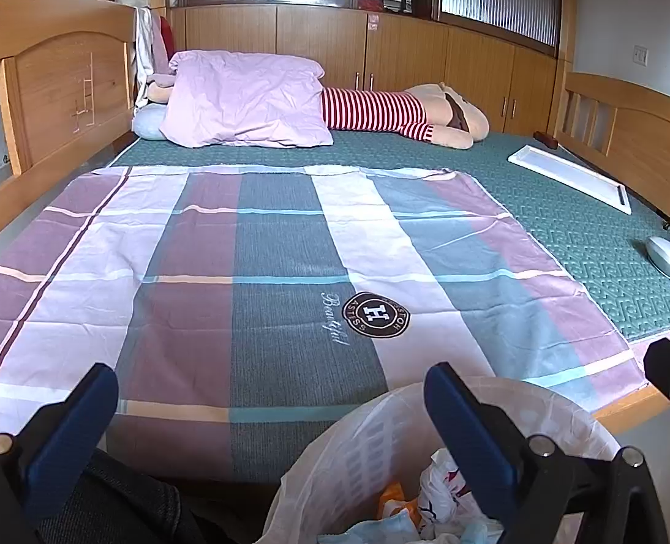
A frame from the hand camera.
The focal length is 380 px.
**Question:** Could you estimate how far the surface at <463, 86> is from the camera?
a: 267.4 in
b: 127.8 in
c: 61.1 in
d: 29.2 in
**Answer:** c

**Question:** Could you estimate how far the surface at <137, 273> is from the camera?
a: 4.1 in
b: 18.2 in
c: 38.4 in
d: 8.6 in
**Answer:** b

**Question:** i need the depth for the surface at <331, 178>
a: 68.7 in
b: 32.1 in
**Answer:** b

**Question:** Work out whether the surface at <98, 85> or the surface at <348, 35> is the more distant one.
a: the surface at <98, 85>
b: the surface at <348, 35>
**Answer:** b

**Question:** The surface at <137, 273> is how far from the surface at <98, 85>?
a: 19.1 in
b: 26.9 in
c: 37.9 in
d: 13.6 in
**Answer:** b

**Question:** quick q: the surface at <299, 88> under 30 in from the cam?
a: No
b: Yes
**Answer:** a

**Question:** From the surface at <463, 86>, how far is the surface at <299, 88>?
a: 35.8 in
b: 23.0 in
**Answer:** a

